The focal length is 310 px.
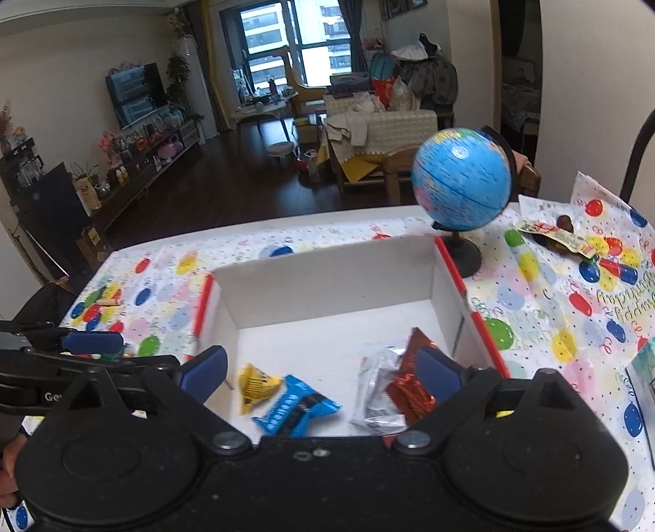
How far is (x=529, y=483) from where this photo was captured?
0.036 meters

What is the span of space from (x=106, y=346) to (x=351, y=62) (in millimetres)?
4937

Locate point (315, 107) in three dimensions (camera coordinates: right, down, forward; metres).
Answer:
(-0.165, -2.317, 4.171)

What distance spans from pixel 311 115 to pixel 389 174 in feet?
12.262

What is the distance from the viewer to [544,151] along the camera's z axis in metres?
0.876

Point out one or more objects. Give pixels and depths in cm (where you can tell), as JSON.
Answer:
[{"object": "blue packet", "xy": [298, 406], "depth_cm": 28.3}, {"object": "white cardboard box", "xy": [330, 280], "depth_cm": 38.5}, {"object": "orange-red packet", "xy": [414, 381]}, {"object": "silver-white packet", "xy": [380, 394], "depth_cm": 28.6}, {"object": "blue globe", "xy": [462, 186], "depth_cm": 33.5}, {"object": "yellow packet", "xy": [258, 383], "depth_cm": 32.3}]

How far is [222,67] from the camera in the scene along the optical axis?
3.943 metres

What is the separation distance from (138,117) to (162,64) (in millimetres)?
1108

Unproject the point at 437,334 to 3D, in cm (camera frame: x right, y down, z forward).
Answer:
(14.0, 8.6, 37.4)

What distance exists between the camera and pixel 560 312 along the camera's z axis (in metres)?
0.334

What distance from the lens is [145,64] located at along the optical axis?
297.4 centimetres

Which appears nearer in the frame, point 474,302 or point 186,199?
point 474,302

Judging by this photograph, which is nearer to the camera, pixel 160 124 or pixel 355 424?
pixel 355 424

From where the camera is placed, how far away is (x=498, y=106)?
1688mm

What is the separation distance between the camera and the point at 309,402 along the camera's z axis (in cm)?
28.8

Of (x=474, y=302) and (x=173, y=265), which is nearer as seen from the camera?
(x=474, y=302)

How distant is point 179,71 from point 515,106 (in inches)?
168.85

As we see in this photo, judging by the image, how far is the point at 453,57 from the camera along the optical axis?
1.522 metres
